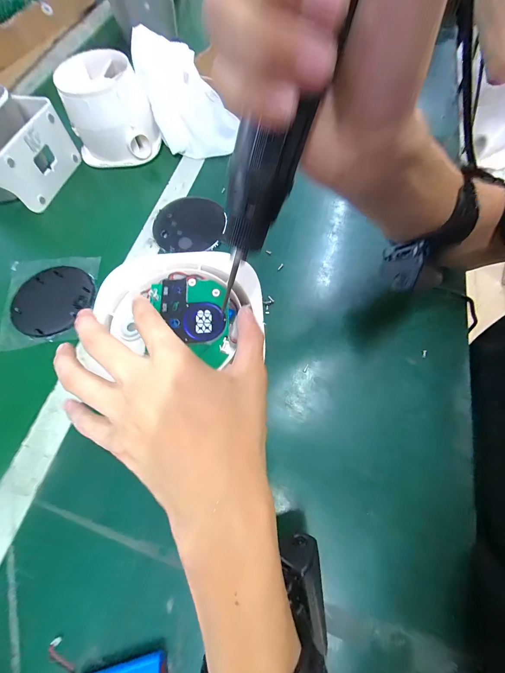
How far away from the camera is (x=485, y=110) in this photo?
0.461 m

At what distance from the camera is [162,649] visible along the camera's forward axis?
0.687 feet

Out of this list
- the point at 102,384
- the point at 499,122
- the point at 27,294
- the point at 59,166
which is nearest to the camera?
the point at 102,384

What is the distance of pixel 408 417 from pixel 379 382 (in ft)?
0.140

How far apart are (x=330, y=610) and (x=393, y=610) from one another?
0.050 meters

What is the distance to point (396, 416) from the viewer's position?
10.61 inches

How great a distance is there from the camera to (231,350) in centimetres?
21.1

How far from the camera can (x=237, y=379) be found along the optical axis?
16.8cm

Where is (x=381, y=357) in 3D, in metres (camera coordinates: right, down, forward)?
(0.144, 0.023, 0.298)

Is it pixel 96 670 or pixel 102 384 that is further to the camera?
pixel 96 670

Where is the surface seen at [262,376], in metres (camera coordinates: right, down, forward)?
(0.007, 0.026, 0.177)

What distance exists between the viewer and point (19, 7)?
561 millimetres

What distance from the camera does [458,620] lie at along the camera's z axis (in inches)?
8.22

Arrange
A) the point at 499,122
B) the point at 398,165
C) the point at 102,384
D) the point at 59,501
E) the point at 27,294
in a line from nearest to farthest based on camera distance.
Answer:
the point at 398,165 → the point at 102,384 → the point at 59,501 → the point at 27,294 → the point at 499,122

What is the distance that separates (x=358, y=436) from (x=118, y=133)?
540mm

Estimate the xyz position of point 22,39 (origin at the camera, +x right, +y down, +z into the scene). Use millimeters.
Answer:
(-489, -634, 571)

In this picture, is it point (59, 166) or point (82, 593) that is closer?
point (82, 593)

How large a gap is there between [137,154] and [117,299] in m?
0.362

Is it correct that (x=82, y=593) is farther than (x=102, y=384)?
Yes

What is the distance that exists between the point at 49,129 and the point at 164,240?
25.4cm

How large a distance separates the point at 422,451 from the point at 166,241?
0.387m

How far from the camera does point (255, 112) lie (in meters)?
0.104

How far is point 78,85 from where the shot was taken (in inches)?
15.80
